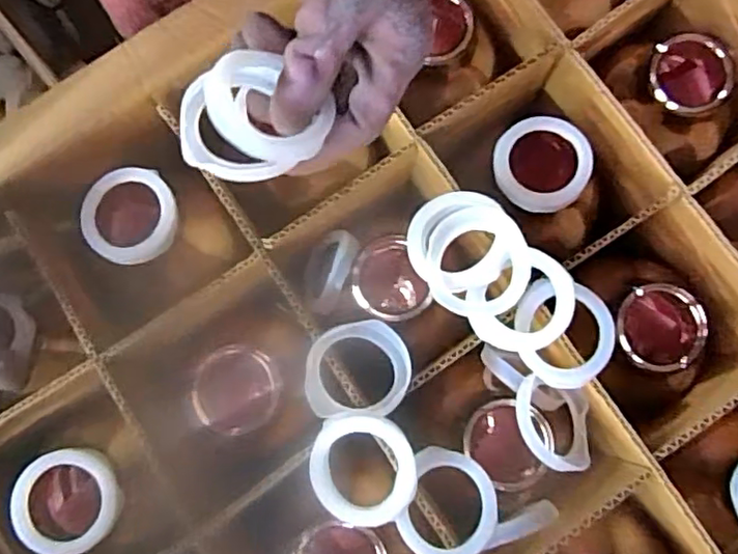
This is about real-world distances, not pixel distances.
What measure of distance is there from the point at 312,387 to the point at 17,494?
0.563 feet

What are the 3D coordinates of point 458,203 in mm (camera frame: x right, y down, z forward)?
(50, -41, 361)

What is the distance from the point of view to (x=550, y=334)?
0.35 meters

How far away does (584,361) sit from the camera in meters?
0.36

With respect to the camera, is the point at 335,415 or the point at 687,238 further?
the point at 687,238

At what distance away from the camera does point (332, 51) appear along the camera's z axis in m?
0.28

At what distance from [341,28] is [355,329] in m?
0.17

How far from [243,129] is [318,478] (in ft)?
0.61

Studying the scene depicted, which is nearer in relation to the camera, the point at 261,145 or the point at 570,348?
the point at 261,145

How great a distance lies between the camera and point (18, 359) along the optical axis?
37.7 cm

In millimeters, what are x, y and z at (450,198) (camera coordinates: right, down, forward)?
(46, -44, 365)

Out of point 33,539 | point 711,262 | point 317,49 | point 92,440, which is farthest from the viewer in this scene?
point 92,440

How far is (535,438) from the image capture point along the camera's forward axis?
1.155ft

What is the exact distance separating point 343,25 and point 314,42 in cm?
1.4

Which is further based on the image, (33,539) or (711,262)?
(711,262)

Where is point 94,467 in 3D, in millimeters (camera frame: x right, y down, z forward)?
(-156, 108, 368)

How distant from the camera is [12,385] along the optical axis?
0.37 metres

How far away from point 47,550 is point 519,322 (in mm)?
288

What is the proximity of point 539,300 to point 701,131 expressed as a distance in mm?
182

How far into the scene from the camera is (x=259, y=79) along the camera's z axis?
298 millimetres

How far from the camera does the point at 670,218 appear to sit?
15.93 inches

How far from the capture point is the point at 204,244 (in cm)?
42.2

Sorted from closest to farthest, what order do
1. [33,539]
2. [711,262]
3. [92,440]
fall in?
[33,539] < [711,262] < [92,440]
